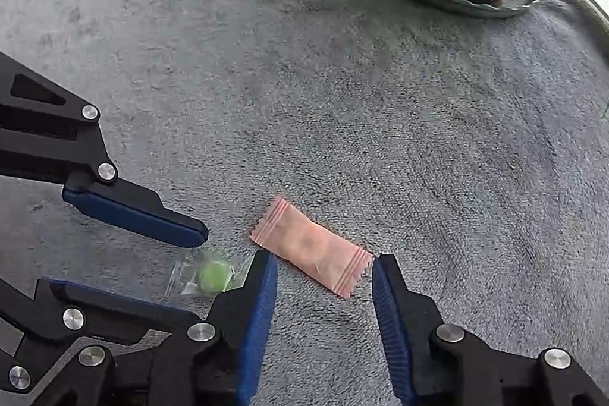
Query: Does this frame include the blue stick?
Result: no
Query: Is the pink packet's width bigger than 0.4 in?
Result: yes
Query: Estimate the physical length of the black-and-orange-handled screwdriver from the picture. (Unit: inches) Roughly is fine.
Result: I don't see any black-and-orange-handled screwdriver in this image.
